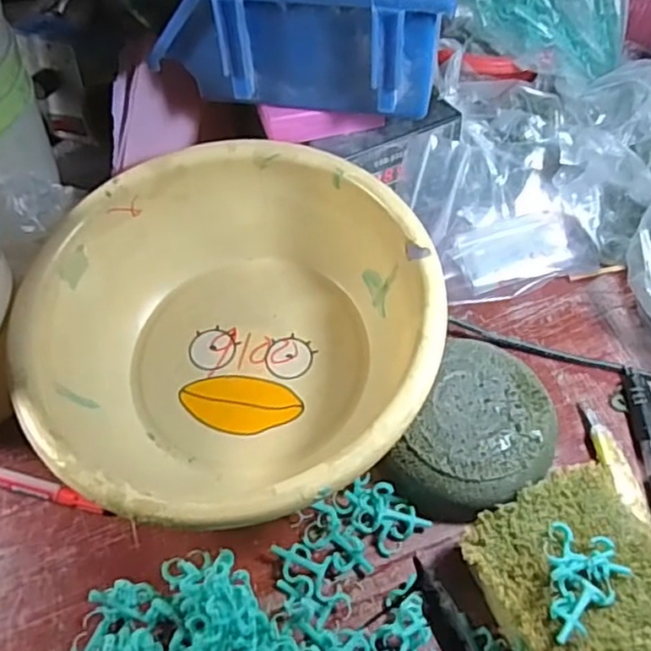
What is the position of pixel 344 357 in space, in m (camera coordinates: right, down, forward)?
(0.013, 0.020, 0.410)

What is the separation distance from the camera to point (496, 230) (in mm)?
473

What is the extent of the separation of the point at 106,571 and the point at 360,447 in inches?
6.34

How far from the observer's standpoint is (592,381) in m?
0.420

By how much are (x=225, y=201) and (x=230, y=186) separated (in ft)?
0.039

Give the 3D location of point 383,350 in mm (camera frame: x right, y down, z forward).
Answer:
(37, 16, 405)

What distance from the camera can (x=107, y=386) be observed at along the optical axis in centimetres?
40.1

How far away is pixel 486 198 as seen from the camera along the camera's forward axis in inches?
19.28

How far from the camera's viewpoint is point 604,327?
17.49 inches

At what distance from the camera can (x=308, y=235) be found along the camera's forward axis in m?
0.434

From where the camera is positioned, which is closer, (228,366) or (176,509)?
(176,509)

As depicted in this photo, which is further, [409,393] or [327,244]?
[327,244]

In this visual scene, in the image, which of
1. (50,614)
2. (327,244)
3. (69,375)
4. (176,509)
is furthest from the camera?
(327,244)

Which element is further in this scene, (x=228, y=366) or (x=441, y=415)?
(x=228, y=366)

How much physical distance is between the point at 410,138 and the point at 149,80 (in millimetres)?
172

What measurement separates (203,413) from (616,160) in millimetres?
324

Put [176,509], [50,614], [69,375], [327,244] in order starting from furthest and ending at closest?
1. [327,244]
2. [69,375]
3. [50,614]
4. [176,509]

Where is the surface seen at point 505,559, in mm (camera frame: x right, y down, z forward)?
(90, 116, 319)

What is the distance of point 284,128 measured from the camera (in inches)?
16.11

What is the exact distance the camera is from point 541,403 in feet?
1.222

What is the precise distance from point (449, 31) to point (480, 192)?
0.476 ft

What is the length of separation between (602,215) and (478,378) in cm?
17.9

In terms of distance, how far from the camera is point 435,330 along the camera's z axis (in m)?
0.336
